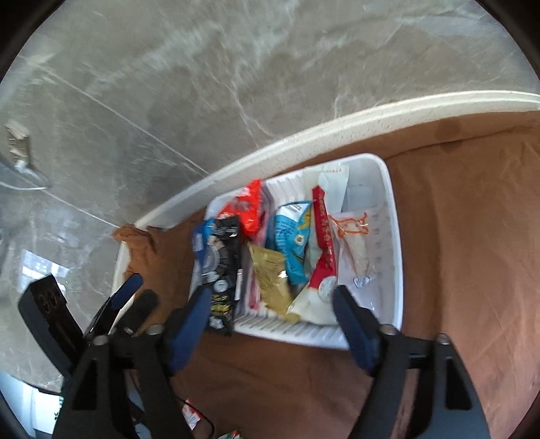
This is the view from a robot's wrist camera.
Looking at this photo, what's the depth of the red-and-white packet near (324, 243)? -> Around 0.190 meters
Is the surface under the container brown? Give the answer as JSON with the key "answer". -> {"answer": "yes"}
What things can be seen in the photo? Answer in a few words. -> packets, white bin, brown surface, black gripper
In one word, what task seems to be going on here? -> sorting
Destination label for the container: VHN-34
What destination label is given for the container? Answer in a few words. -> VHN-34
